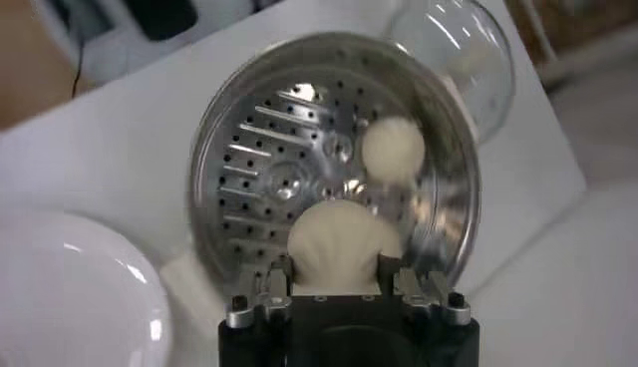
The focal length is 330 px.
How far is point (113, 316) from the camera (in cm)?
43.5
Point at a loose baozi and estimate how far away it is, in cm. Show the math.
Pixel: (393, 148)
Edge pixels: (393, 117), (393, 183)
Size in pixels = 183 - 117 = 66 px
Physical size: about 7.5 cm
Depth = focal length * physical size / size in pixels = 330 * 7.5 / 66 = 37.5 cm
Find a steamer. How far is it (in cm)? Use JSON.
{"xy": [268, 150], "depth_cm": 35.7}
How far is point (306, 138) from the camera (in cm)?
36.9
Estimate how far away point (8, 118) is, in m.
1.007
